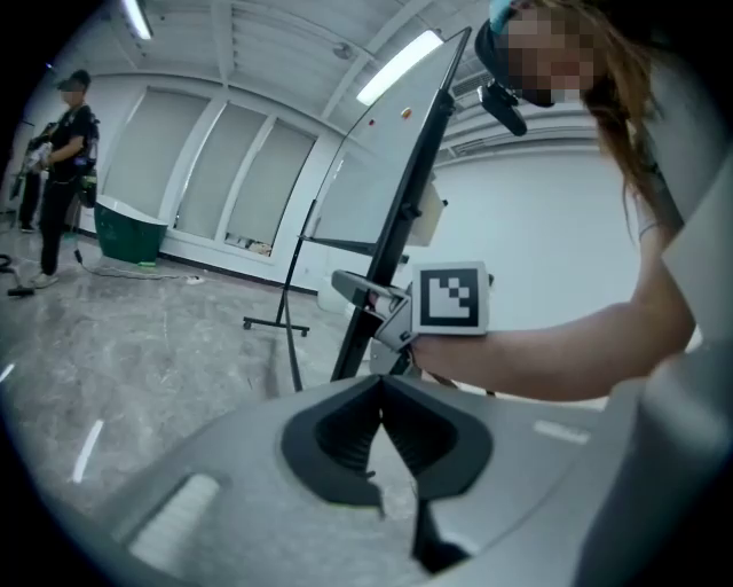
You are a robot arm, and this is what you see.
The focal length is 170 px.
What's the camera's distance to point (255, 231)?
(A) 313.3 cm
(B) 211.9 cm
B
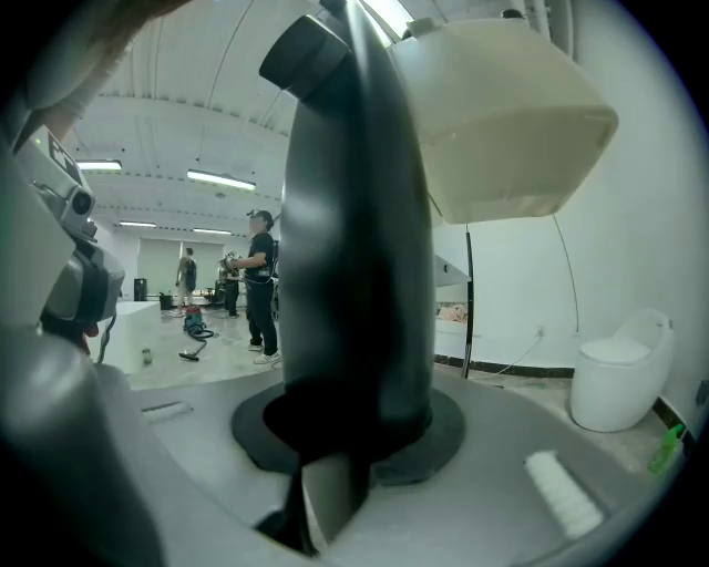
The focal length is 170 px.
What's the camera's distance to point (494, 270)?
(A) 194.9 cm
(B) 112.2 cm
B
